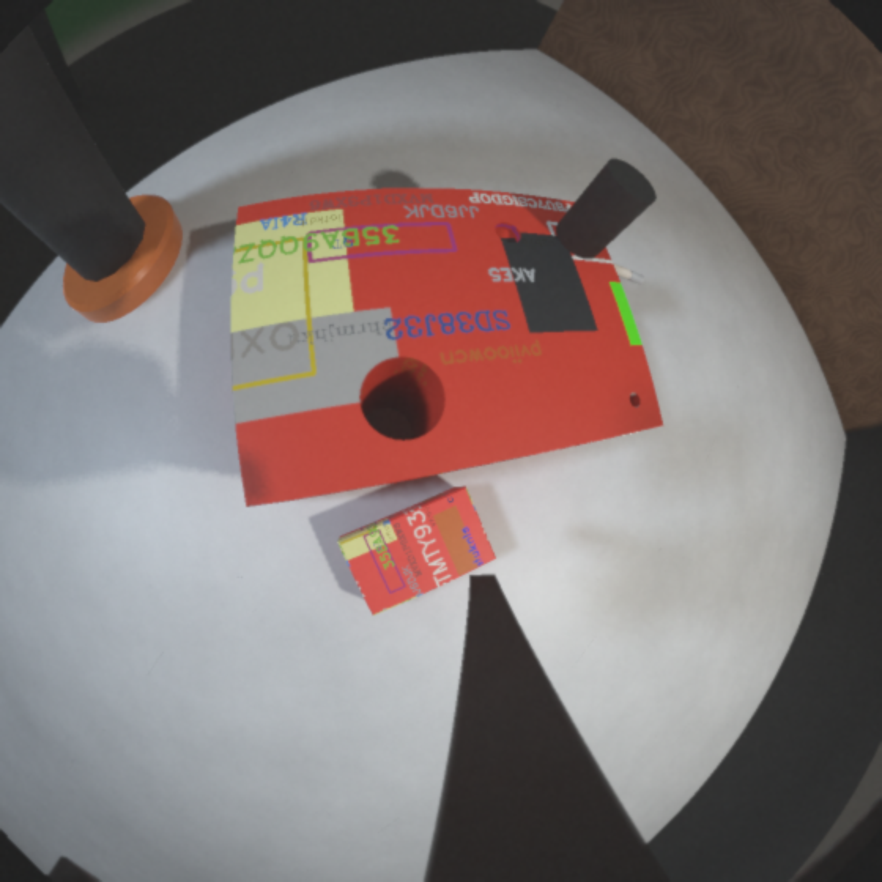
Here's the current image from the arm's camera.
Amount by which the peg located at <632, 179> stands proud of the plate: 4 cm
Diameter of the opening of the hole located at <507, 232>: 1 cm
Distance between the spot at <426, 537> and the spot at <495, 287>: 11 cm
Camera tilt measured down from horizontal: 75 deg
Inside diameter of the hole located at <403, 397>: 3 cm
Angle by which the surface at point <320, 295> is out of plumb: 90 deg
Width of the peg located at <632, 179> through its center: 2 cm
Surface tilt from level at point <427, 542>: 0 deg
